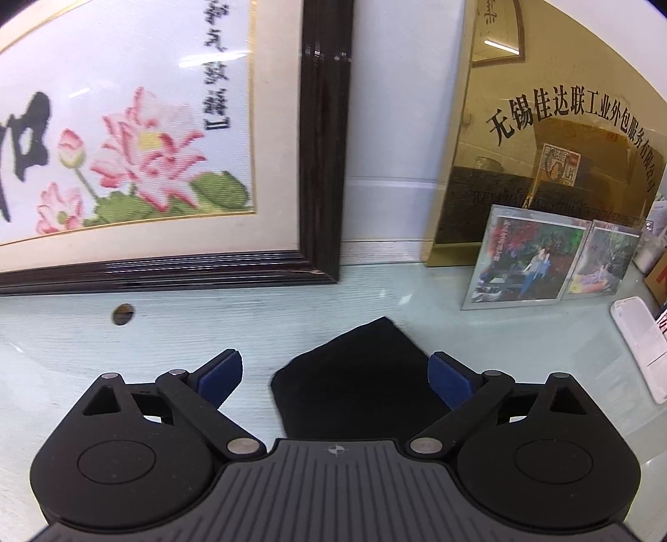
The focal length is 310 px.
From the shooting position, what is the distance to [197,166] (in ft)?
0.96

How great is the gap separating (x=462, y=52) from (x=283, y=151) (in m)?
0.24

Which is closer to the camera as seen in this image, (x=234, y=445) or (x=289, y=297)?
(x=234, y=445)

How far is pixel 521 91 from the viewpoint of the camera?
10.91 inches

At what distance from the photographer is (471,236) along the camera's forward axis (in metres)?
0.41

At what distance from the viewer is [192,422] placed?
0.218 feet

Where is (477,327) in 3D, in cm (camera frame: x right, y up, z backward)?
(18.6, -5.9, -37.1)

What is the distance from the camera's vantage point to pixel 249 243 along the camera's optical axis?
351 millimetres

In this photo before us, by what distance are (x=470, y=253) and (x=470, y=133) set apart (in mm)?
183

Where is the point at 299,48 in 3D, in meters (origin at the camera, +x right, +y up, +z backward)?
(-0.033, 0.223, -0.235)

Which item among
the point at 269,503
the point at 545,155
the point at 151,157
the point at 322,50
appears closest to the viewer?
the point at 269,503

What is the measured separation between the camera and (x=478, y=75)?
267 millimetres

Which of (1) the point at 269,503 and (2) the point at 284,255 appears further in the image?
(2) the point at 284,255

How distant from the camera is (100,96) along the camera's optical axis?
0.22m

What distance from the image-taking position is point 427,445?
0.06m

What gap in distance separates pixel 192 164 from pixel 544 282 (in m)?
0.48

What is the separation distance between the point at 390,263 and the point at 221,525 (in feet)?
1.38

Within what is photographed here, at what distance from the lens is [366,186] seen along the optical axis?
1.345 feet

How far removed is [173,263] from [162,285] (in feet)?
0.14

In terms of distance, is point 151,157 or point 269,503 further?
point 151,157

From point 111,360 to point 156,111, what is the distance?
0.938 ft

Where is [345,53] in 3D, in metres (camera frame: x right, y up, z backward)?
(0.011, 0.218, -0.240)

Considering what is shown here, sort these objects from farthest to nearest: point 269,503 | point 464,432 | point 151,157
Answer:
1. point 151,157
2. point 464,432
3. point 269,503
